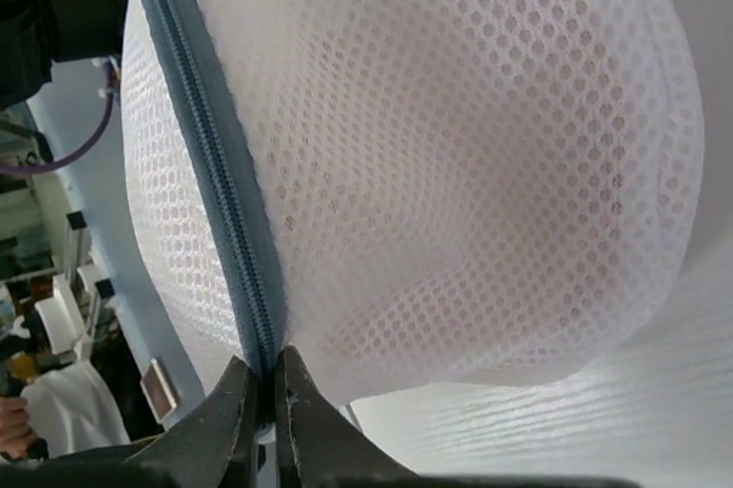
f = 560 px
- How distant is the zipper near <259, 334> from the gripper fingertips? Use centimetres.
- About 2.2 cm straight-line.
